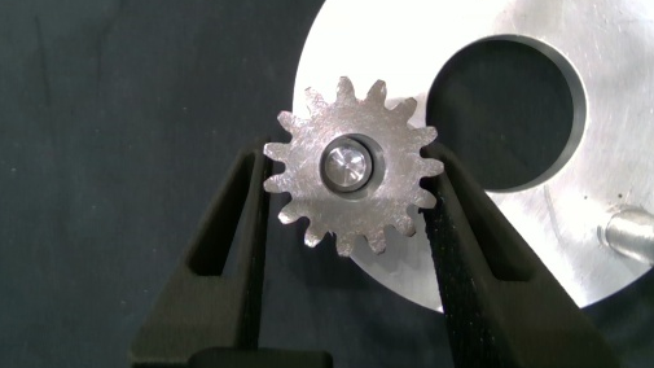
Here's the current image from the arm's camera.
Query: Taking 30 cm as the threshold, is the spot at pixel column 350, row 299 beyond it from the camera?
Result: no
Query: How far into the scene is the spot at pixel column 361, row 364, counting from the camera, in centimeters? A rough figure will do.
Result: 16 cm or so.
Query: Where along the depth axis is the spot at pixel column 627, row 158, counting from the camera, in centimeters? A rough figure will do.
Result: About 14 cm.
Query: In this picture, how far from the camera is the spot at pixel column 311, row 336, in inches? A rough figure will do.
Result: Looks like 6 in.
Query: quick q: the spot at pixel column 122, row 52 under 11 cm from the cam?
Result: no
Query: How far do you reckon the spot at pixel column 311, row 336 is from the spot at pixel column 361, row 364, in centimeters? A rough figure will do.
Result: About 2 cm apart.
